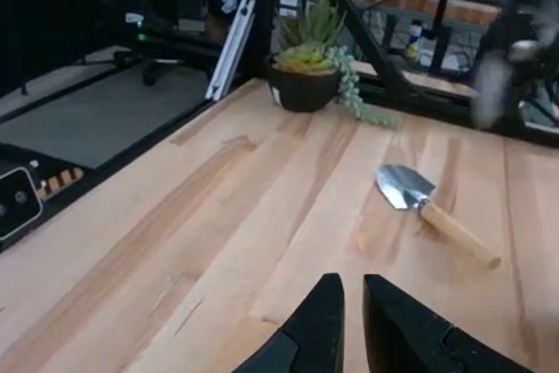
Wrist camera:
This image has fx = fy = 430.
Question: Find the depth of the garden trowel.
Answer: Approximately 44.6 centimeters

